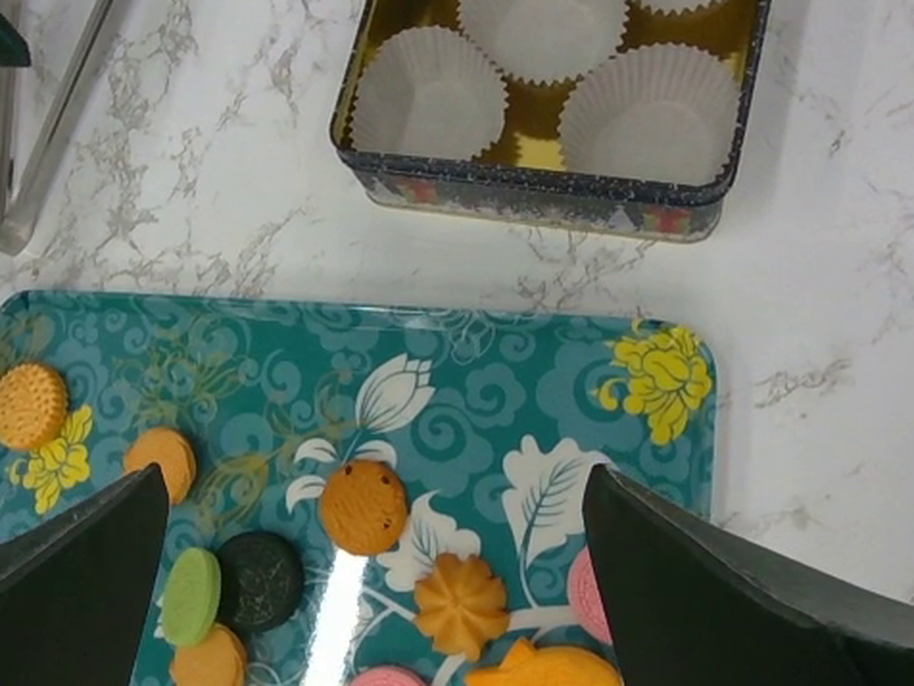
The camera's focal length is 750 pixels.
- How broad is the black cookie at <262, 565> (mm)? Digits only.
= 38
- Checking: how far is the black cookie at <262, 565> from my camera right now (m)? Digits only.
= 0.344
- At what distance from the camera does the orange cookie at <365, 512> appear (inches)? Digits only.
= 13.4
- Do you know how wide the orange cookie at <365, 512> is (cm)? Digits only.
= 4.0
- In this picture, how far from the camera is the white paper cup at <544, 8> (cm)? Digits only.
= 35.6
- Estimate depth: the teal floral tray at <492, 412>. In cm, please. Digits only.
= 34.0
